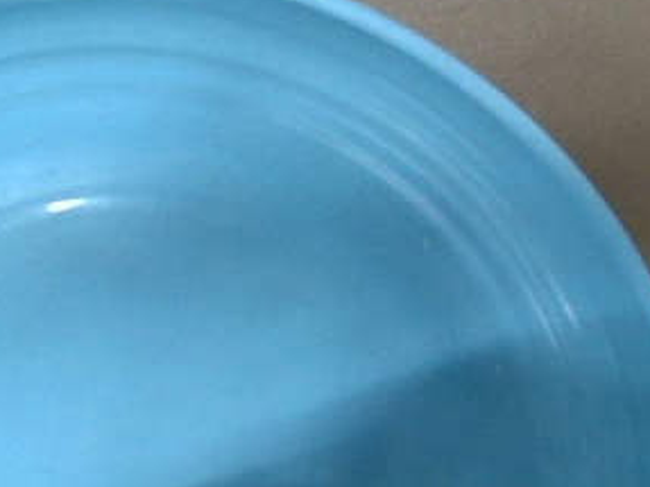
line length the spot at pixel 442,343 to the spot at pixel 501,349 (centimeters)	1.0
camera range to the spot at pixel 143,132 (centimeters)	14.8
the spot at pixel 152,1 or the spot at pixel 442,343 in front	spot at pixel 152,1
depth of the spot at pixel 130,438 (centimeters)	16.0
